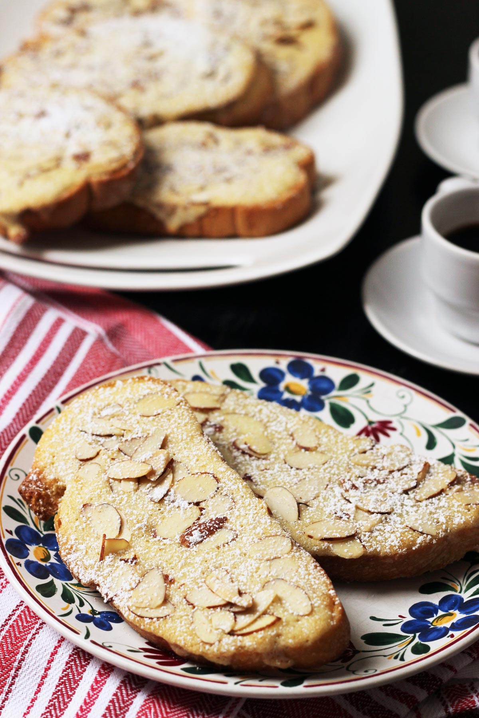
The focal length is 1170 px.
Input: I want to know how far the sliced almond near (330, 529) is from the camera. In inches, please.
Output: Roughly 17.7 inches from the viewpoint.
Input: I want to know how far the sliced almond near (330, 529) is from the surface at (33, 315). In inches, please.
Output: approx 9.4 inches
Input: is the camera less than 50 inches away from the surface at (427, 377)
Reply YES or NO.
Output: YES
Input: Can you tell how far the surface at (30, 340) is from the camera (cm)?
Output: Roughly 60.2 centimetres from the viewpoint.
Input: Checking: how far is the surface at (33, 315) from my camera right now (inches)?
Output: The depth is 24.3 inches.
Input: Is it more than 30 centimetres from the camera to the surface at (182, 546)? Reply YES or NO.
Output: YES
